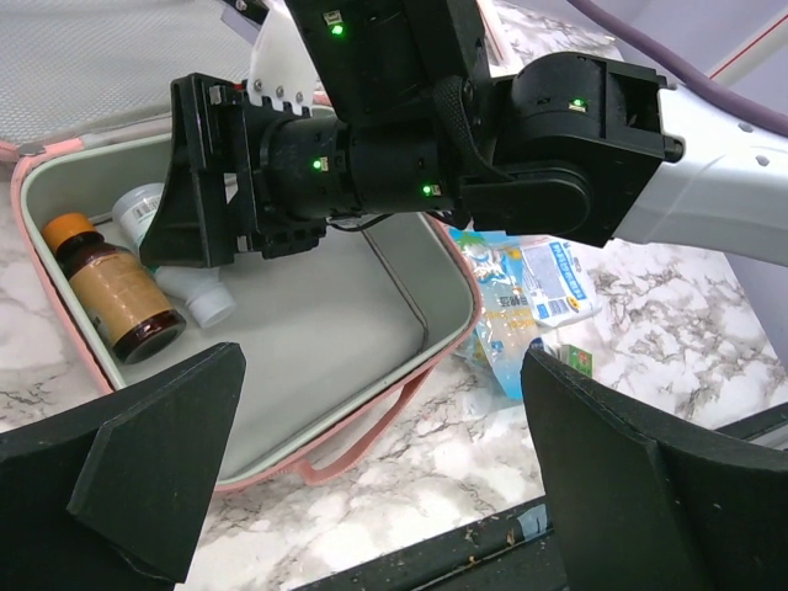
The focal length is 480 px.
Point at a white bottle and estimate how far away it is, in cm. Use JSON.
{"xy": [206, 296], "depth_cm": 32.7}
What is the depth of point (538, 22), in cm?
80.7
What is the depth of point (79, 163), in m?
0.286
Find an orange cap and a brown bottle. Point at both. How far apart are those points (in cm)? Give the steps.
Orange cap: at (69, 224), depth ~ 30.1 cm
Brown bottle: at (127, 307), depth ~ 29.0 cm
Offset across the image ~ 6.8 cm
Depth offset = 30.1 - 29.0 = 1.1 cm
Distance = sqrt(offset across the image**2 + depth offset**2) = sqrt(6.8**2 + 1.1**2) = 6.9 cm
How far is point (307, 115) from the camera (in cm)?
30.2
